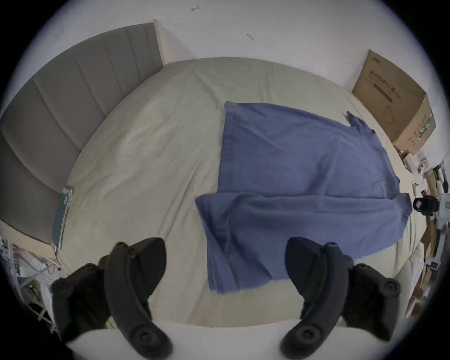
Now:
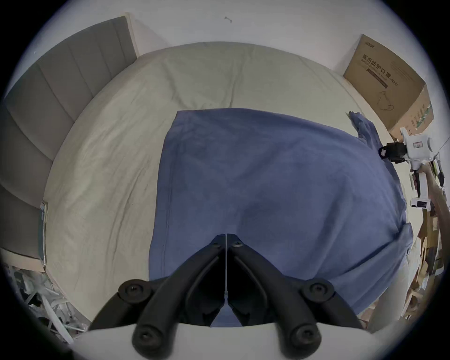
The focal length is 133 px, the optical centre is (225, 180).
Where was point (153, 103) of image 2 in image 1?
[199, 109]
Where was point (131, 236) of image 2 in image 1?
[192, 214]
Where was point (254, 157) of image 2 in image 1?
[288, 158]
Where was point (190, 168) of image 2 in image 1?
[243, 163]
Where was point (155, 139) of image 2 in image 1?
[210, 139]
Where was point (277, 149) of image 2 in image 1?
[303, 154]
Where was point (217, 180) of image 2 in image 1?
[264, 172]
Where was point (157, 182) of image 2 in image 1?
[217, 171]
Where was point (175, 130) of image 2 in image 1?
[226, 133]
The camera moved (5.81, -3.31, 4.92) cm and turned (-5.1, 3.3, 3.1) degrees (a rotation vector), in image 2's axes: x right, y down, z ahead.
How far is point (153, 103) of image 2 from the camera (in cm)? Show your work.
Same point in image 1: (199, 109)
Lens distortion: too large to triangulate
Depth by eye ≈ 21.4 cm
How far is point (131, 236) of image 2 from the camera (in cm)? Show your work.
Same point in image 1: (192, 214)
Lens distortion: too large to triangulate
Depth by eye ≈ 12.3 cm
